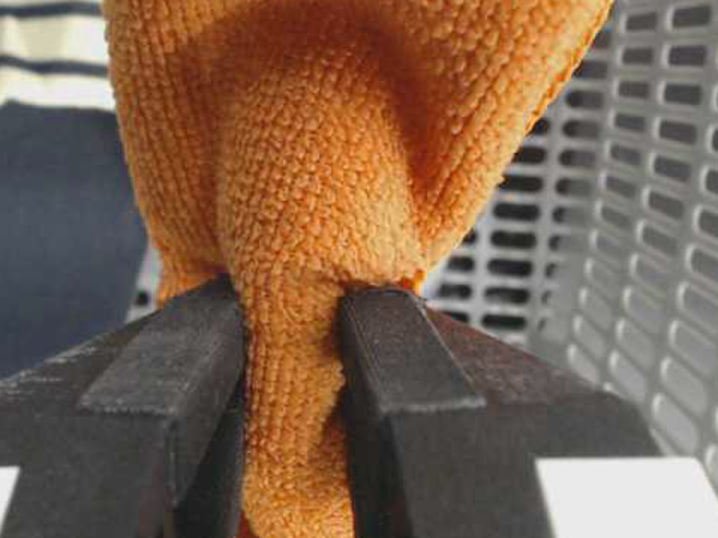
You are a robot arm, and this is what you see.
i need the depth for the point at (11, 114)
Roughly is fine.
About 0.33 metres.
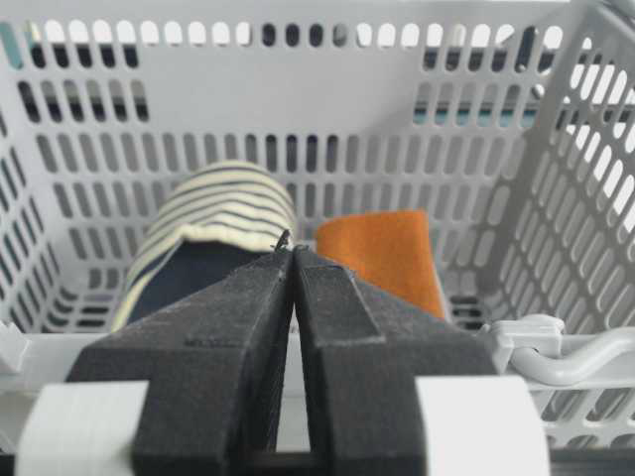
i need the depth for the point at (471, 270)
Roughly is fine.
About 0.58 metres.
